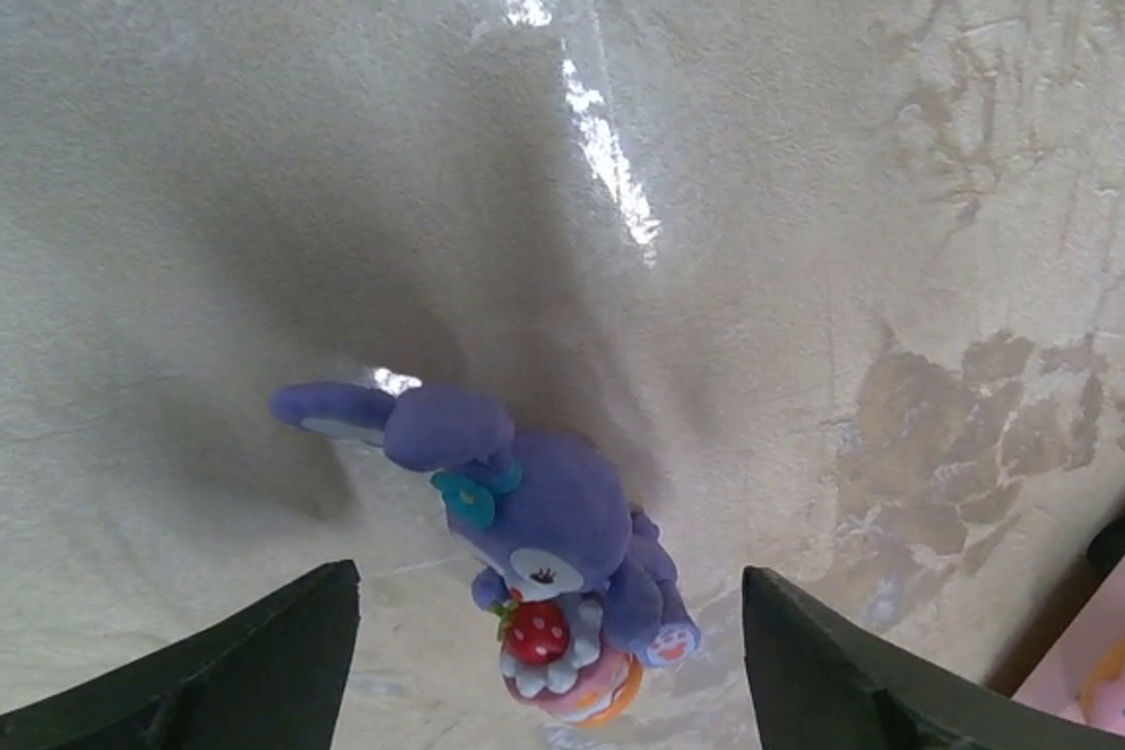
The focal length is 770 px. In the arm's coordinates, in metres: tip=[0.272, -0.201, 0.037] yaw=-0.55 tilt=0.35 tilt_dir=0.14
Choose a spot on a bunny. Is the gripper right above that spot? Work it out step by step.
Bunny: at (550, 527)
Spot straight below the gripper: (545, 582)
Gap right in the image ~ 0.001 m
Gap up in the image ~ 0.018 m
Image right, in the arm's axes = (cos(yaw), sin(yaw)) = (cos(-0.55), sin(-0.55)) = (0.853, -0.523)
Image up, in the arm's axes = (-sin(yaw), cos(yaw)) = (0.523, 0.853)
Move = gap right * image right + gap up * image up = 0.001 * (0.853, -0.523) + 0.018 * (0.523, 0.853) = (0.010, 0.015) m
New position = tip + move = (0.272, -0.201) + (0.010, 0.015) = (0.282, -0.186) m
Distance to move = sqrt(0.010**2 + 0.015**2) = 0.018 m
Lined up (within 0.02 m)? 0.018 < 0.02, so yes
